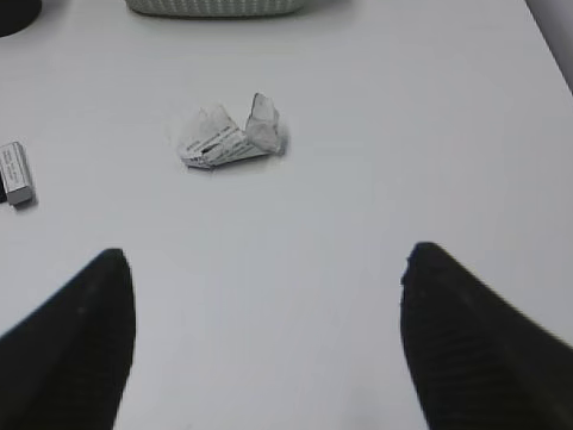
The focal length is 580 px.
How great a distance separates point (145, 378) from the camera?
34.0cm

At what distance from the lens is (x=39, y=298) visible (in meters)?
0.365

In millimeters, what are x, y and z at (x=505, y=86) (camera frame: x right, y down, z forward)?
(176, -103, 467)

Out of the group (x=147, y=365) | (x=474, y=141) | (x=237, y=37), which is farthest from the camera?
(x=237, y=37)

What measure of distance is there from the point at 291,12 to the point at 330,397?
0.338m

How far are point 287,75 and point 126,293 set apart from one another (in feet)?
1.255

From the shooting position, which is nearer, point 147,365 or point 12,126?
point 147,365

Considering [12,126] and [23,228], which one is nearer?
[23,228]

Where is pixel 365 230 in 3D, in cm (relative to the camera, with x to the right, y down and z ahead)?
(5.2, 1.0, 39.2)

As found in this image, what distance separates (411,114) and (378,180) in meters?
0.071

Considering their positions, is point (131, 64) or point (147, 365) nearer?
point (147, 365)

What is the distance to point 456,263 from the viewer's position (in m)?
0.111

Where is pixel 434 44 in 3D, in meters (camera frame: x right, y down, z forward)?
(0.126, -0.146, 0.494)

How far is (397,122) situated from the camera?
0.446 meters

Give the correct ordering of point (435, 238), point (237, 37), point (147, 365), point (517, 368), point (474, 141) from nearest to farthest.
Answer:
point (517, 368) → point (147, 365) → point (435, 238) → point (474, 141) → point (237, 37)

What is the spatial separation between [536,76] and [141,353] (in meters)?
0.368

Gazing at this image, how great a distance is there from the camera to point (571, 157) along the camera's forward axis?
427mm

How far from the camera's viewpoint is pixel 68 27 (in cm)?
50.3

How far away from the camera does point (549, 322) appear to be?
1.180 feet

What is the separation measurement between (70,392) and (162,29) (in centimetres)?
46.3

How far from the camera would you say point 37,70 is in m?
0.474

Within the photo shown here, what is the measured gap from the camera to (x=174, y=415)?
32.9cm

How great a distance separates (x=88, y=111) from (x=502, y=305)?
41.2 centimetres
